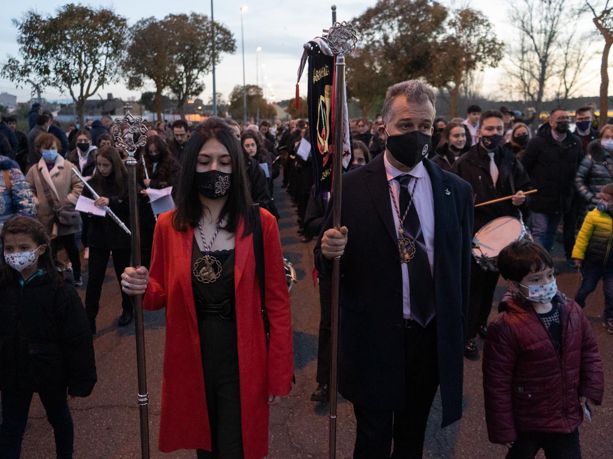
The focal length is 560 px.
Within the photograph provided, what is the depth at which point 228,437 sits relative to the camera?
2548 millimetres

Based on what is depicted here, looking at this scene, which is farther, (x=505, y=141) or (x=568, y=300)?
(x=505, y=141)

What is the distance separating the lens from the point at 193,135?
2.62 meters

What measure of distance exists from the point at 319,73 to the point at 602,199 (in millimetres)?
4355

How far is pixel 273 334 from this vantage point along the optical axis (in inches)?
104

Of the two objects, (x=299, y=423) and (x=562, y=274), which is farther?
(x=562, y=274)

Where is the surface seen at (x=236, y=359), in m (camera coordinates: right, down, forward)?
(-0.32, 0.60, 2.57)

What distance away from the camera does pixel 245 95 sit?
46.8 metres

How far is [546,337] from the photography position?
2.87m

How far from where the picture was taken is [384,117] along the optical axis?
2.79 m

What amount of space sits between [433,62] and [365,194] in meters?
22.1

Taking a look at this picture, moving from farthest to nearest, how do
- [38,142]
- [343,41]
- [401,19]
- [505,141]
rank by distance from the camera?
[401,19] → [505,141] → [38,142] → [343,41]

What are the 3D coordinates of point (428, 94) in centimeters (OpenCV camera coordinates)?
(58, -64, 267)

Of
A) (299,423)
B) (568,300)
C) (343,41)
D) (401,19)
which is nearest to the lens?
(343,41)

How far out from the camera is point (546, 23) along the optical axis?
56.2ft

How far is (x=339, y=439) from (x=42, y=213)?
466 cm

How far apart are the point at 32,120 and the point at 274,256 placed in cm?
1135

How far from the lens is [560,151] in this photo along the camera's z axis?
24.9ft

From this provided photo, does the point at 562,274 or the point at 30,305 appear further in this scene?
the point at 562,274

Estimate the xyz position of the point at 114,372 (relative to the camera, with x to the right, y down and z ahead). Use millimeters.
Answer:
(-1677, 1257, 4889)

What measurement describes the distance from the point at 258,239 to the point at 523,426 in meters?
1.64

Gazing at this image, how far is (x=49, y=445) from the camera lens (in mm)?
3755

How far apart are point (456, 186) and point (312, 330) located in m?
3.51
